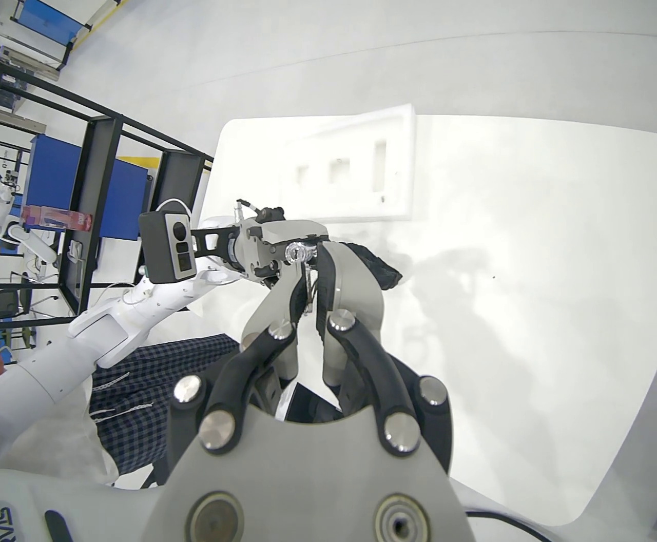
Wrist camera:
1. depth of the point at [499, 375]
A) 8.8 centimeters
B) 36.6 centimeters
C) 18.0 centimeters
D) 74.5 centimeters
B) 36.6 centimeters
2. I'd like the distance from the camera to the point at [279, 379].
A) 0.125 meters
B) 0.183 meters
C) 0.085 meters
C) 0.085 meters
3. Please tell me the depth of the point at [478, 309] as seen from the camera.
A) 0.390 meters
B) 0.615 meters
A) 0.390 meters
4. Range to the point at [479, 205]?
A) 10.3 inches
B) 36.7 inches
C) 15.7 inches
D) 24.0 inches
C) 15.7 inches
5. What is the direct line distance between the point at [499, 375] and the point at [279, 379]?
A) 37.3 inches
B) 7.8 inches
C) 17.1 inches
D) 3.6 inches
C) 17.1 inches
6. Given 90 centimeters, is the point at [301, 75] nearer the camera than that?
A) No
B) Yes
A) No
